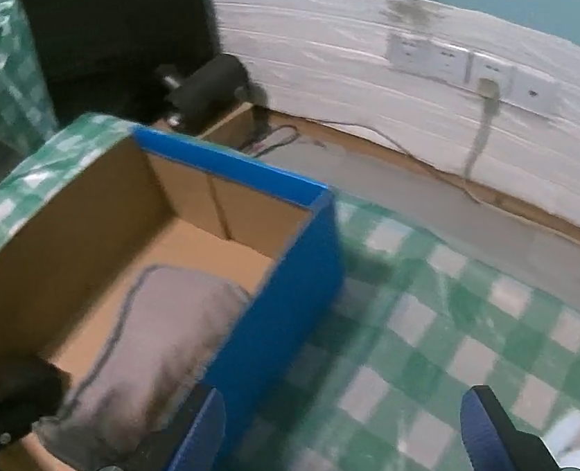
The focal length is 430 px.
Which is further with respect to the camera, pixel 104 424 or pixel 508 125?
pixel 508 125

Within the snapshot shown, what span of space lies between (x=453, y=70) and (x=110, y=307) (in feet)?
2.327

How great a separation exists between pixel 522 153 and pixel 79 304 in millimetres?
800

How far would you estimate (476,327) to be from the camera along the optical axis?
0.302m

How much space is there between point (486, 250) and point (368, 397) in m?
0.638

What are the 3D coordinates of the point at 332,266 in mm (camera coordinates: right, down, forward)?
(32, 23, 315)

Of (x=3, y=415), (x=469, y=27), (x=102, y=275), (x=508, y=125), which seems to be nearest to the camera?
(x=3, y=415)

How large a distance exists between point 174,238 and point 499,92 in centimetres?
63.6

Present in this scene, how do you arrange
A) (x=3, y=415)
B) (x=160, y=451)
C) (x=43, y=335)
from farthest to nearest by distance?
(x=43, y=335)
(x=3, y=415)
(x=160, y=451)

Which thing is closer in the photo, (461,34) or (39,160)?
(39,160)

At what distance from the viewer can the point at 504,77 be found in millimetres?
676

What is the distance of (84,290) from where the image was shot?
386mm

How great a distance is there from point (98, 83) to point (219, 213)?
0.668 m

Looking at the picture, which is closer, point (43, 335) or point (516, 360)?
point (516, 360)

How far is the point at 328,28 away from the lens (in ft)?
2.783

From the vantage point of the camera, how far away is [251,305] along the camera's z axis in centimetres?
22.6

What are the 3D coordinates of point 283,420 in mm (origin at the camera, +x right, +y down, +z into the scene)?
(-7, 129, 282)

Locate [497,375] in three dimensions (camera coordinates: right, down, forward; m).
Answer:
(0.154, 0.103, 0.280)

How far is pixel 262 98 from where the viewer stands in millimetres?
1133

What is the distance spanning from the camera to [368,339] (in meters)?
0.305

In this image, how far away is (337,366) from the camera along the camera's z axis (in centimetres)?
29.9

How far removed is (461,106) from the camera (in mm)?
781

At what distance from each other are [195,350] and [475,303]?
0.217m
